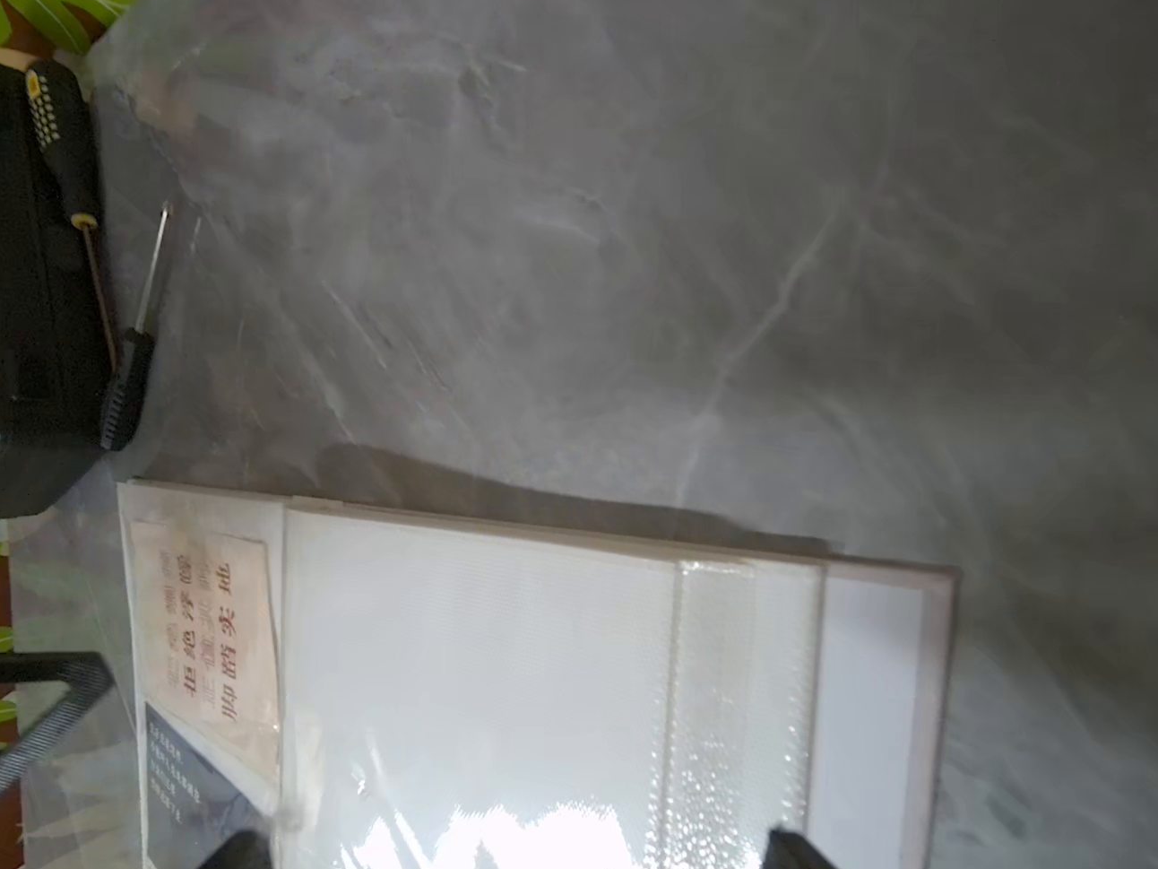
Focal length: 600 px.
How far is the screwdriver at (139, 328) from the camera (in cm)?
32.3
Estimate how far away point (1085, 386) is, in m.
0.103
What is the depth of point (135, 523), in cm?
37.5
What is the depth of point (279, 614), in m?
0.265
